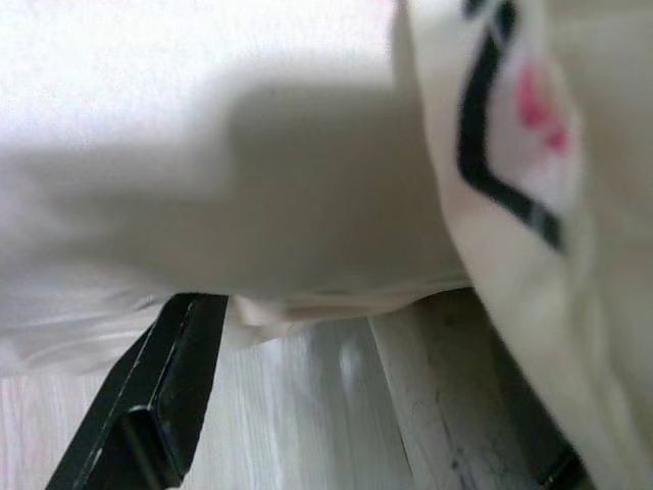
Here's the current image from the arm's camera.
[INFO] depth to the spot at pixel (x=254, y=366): 479 millimeters
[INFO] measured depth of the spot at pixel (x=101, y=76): 64 millimeters
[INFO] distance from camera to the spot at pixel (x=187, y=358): 79 millimeters
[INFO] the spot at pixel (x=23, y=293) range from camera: 92 millimeters
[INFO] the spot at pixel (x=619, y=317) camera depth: 84 millimeters
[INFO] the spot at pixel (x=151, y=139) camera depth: 65 millimeters
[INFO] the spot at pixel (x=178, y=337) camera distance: 80 millimeters
